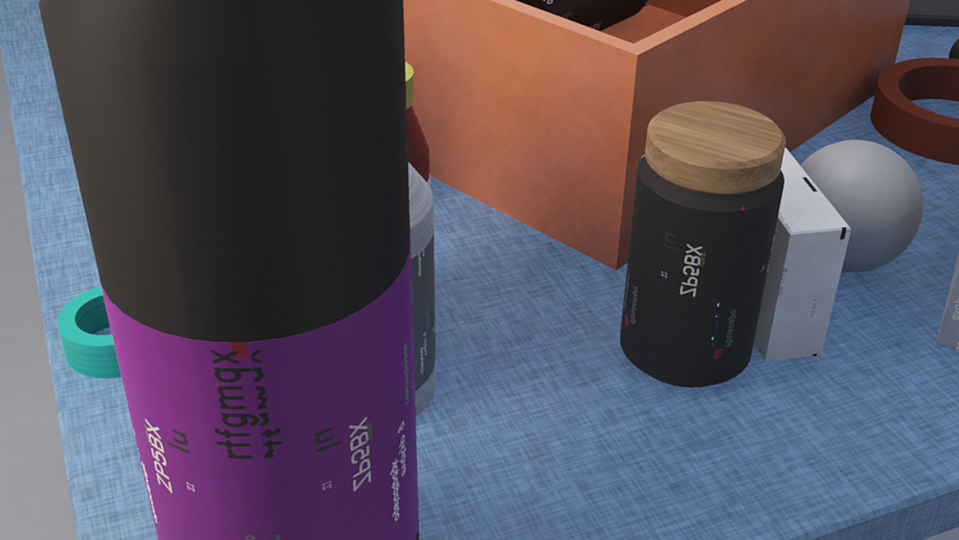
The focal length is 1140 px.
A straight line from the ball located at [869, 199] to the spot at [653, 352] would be fourteen centimetres long.
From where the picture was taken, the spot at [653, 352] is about fifty centimetres away.
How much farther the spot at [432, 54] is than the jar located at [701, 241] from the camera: fifteen centimetres.
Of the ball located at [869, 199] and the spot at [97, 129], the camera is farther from the ball located at [869, 199].
